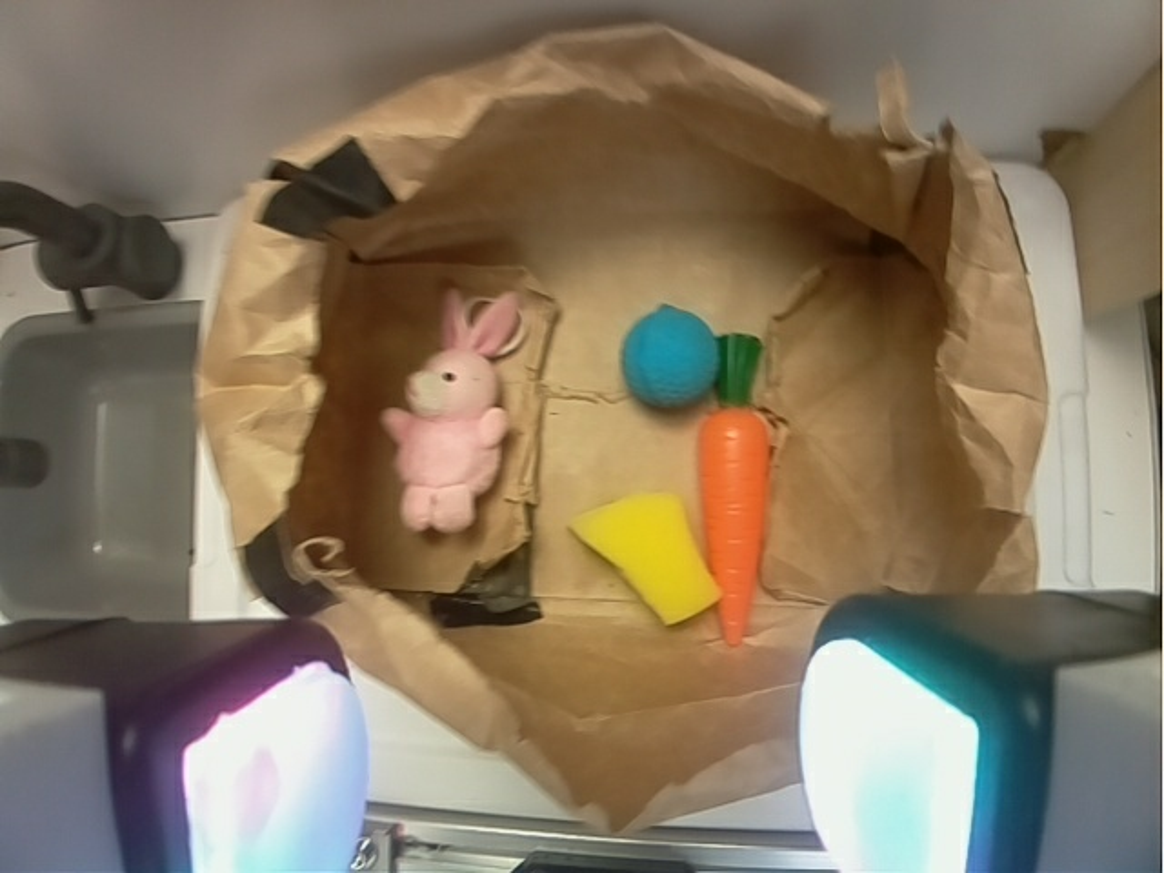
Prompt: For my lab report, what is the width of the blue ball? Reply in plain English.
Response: About 38 millimetres.

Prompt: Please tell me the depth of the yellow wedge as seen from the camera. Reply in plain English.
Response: About 236 millimetres from the camera.

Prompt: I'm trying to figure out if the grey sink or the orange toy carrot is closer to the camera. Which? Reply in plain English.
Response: Should be the orange toy carrot.

